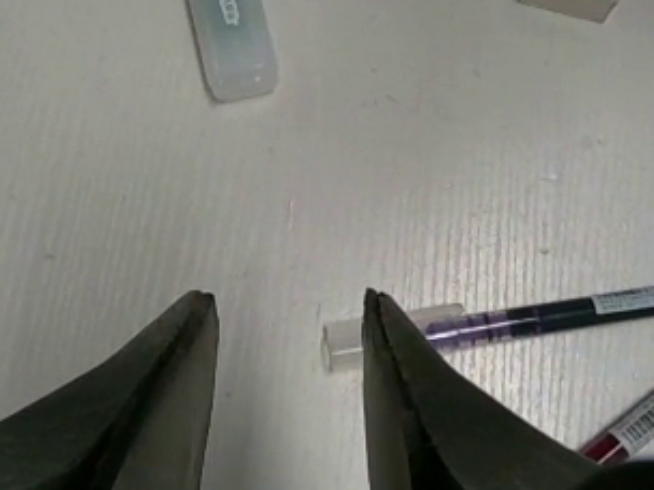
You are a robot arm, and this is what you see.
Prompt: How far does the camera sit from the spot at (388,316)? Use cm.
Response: It's about 13.4 cm away.

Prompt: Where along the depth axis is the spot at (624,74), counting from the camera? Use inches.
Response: It's about 11.3 in away.

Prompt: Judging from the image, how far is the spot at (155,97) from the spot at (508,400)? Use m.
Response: That's roughly 0.150 m.

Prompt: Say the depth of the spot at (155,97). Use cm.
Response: Maybe 28.0 cm.

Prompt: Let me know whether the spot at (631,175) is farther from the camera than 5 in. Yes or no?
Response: yes

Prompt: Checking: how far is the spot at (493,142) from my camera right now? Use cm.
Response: Around 28.0 cm.

